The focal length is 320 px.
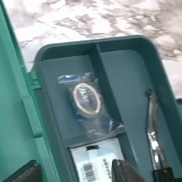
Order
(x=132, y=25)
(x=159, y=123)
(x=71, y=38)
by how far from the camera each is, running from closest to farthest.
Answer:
(x=159, y=123), (x=71, y=38), (x=132, y=25)

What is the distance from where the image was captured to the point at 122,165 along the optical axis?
131 mm

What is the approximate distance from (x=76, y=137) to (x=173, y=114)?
0.128 metres

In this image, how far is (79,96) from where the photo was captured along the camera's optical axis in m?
0.349

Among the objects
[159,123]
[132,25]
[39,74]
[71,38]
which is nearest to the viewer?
[39,74]

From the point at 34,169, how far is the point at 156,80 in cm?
29.8

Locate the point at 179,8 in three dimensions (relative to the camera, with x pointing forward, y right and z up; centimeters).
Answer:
(63.2, 16.9, 15.5)

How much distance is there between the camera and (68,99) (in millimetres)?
349

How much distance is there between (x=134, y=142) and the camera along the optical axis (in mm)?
366

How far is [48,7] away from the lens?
51.5 centimetres

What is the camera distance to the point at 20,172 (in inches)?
4.75

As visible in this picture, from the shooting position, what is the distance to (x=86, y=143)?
13.14 inches

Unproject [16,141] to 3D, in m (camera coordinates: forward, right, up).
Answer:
(0.154, -0.036, -0.024)

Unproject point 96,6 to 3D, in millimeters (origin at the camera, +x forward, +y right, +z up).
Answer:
(553, 10, 138)

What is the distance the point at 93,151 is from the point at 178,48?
329 mm

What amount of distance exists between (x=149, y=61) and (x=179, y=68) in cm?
19.0

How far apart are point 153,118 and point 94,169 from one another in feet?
0.341

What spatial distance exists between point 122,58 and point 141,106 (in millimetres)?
63

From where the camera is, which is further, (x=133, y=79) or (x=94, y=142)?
(x=133, y=79)

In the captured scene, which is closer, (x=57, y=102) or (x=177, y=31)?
(x=57, y=102)

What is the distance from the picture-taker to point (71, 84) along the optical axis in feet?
1.176

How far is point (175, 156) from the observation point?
38.3 centimetres

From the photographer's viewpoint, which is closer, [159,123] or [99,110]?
[99,110]
